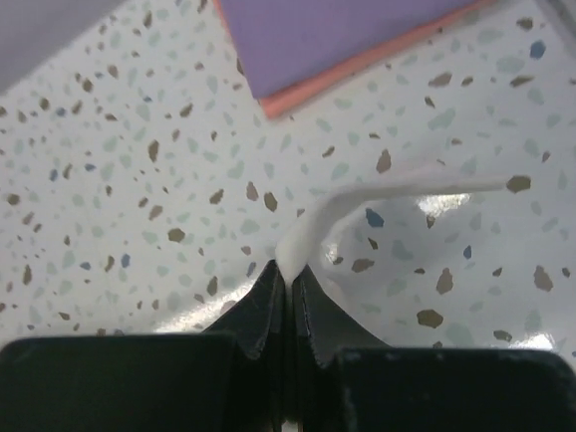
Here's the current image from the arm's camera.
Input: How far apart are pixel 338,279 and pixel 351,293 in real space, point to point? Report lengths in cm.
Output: approximately 1.7 cm
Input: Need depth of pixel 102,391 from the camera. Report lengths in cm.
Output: approximately 3.1 cm
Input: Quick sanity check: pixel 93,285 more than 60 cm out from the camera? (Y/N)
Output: N
